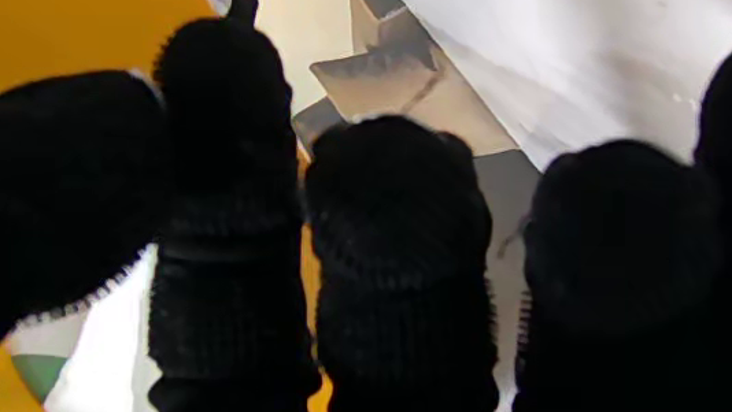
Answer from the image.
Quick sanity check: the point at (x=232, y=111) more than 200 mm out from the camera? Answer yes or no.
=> No.
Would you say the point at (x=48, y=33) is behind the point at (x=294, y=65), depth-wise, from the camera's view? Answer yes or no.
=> No.
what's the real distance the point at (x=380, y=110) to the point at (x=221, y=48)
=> About 648 mm.
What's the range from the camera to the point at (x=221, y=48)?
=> About 95 mm.
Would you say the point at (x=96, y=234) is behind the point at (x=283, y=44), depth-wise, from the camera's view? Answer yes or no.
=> No.
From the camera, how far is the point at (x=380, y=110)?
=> About 738 mm.
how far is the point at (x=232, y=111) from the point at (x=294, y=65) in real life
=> About 741 mm.
